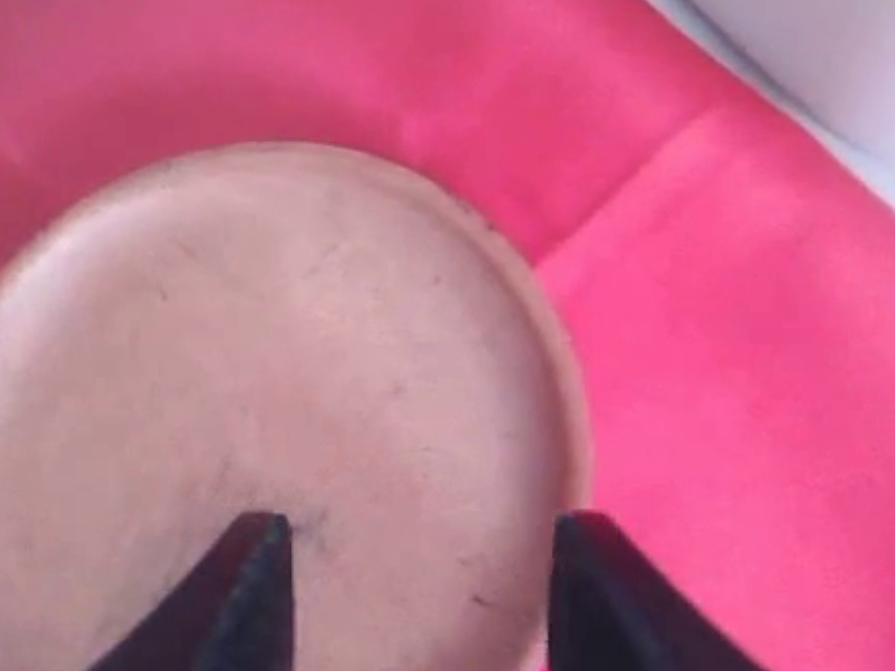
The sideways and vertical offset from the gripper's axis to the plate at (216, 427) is 4.5 centimeters left and 3.1 centimeters down.
